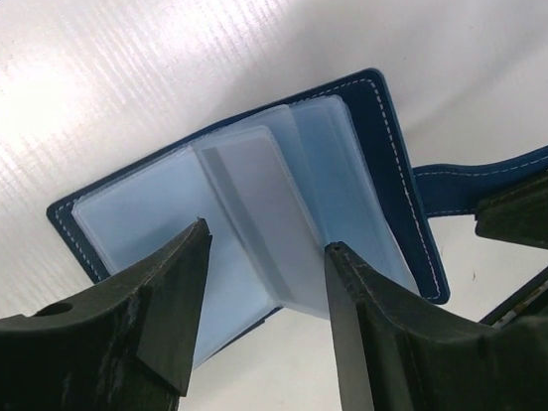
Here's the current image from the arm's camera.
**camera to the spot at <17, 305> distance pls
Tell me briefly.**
Roughly 171 mm from the viewpoint.

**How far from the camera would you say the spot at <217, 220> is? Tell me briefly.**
Close to 179 mm.

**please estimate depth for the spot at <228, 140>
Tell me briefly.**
Its depth is about 157 mm.

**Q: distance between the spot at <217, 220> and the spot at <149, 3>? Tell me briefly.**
Close to 96 mm.

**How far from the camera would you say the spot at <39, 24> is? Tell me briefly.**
Its depth is about 150 mm.

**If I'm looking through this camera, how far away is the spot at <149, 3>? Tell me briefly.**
The camera is 160 mm from the spot at <149, 3>.

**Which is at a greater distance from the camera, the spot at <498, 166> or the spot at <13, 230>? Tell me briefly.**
Farther: the spot at <13, 230>

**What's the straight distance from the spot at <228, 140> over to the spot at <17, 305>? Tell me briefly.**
I'd say 117 mm.

